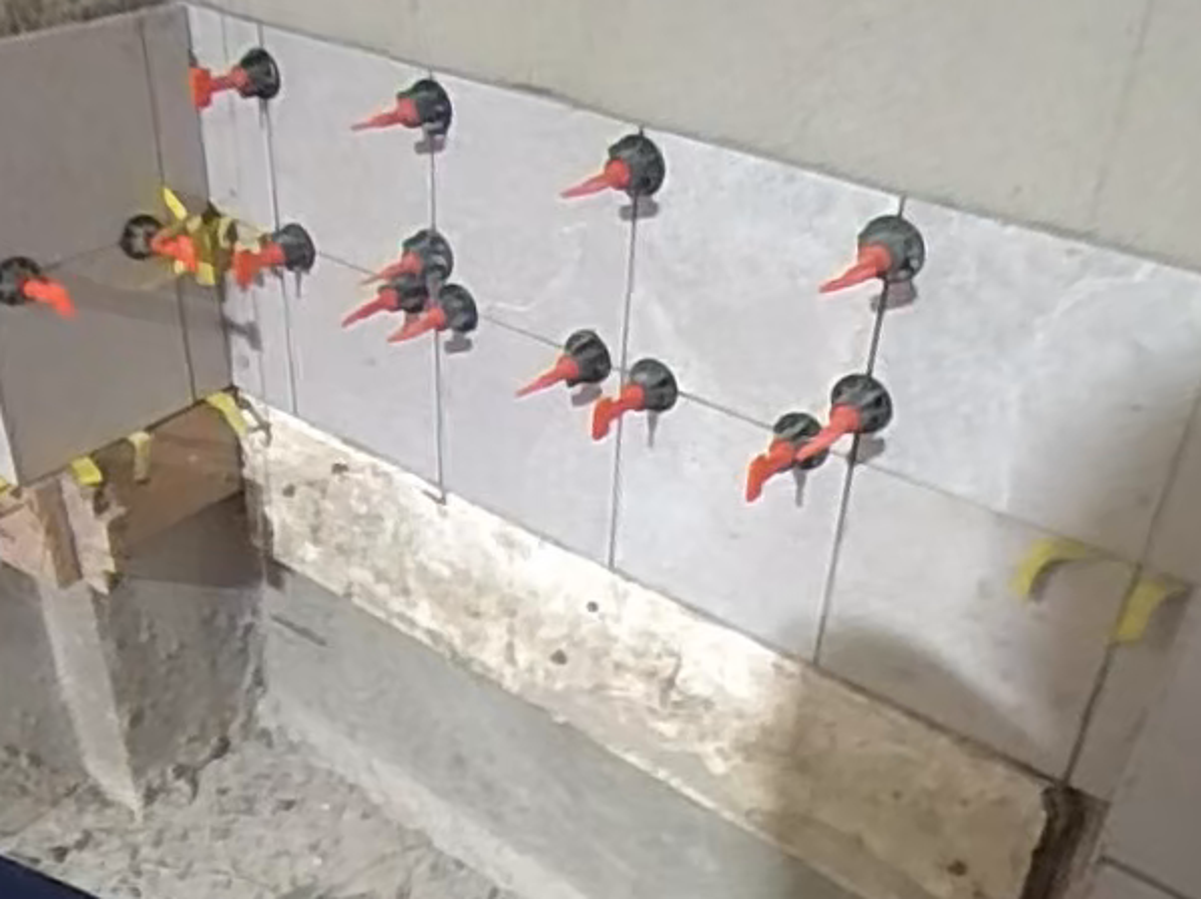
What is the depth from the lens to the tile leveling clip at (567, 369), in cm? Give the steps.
Opposite edges: (585, 329), (522, 396)
Real size across the view: about 5.5 cm
Size in pixels = sqrt((585 - 522)^2 + (396 - 329)^2) = 92 px
Focal length: about 1240 px
Depth = focal length * real size / size in pixels = 1240 * 5.5 / 92 = 74.1 cm
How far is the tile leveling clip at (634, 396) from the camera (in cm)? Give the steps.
Opposite edges: (591, 417), (676, 380)
Real size across the view: about 5.3 cm
Size in pixels = sqrt((676 - 591)^2 + (417 - 380)^2) = 93 px
Depth = focal length * real size / size in pixels = 1240 * 5.3 / 93 = 70.7 cm
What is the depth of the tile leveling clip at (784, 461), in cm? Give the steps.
Opposite edges: (816, 418), (747, 501)
Real size across the view: about 5.8 cm
Size in pixels = sqrt((816 - 747)^2 + (501 - 418)^2) = 108 px
Depth = focal length * real size / size in pixels = 1240 * 5.8 / 108 = 66.6 cm
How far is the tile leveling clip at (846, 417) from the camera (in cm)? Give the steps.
Opposite edges: (794, 454), (893, 412)
Real size across the view: about 5.5 cm
Size in pixels = sqrt((893 - 794)^2 + (454 - 412)^2) = 108 px
Depth = focal length * real size / size in pixels = 1240 * 5.5 / 108 = 63.1 cm
